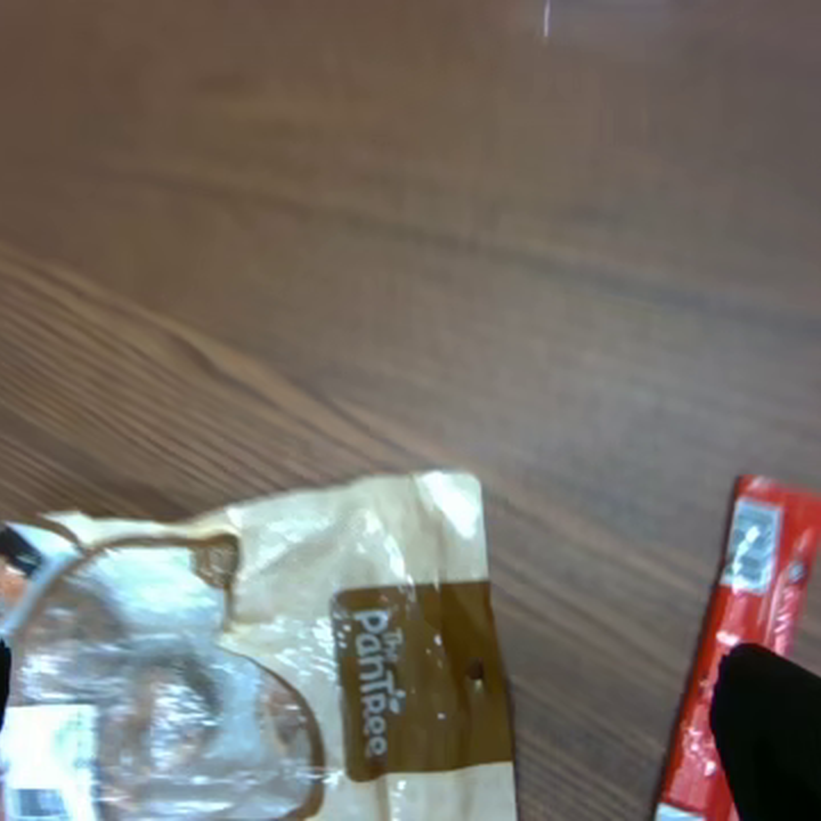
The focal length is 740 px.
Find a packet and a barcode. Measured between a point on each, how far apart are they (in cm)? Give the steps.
Packet: at (261, 676), depth: about 28.7 cm
Barcode: at (758, 516), depth: about 27.7 cm
Offset in the image plane: about 19.9 cm
Depth offset = 28.7 - 27.7 = 1.0 cm
Total distance = sqrt(offset in the image plane^2 + depth offset^2) = sqrt(19.9^2 + 1.0^2) = 19.9 cm
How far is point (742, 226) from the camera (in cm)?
30.1
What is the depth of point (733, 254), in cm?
30.1
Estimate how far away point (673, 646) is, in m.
0.282
